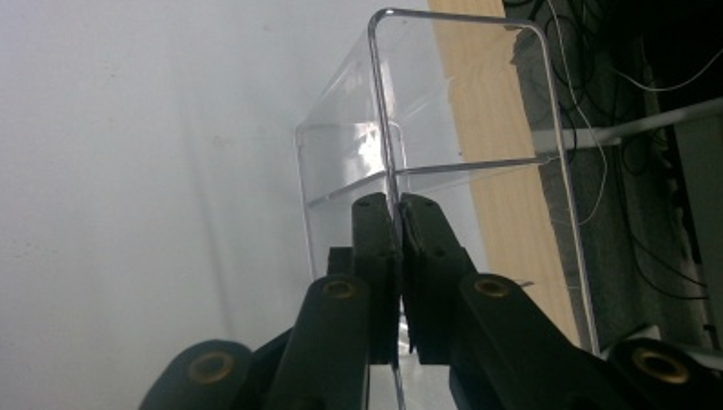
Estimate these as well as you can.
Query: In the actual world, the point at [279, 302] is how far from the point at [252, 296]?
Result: 1.3 cm
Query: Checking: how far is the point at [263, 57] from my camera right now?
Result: 19.4 cm
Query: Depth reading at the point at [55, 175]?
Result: 14.8 cm
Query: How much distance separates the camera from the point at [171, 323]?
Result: 16.1 cm
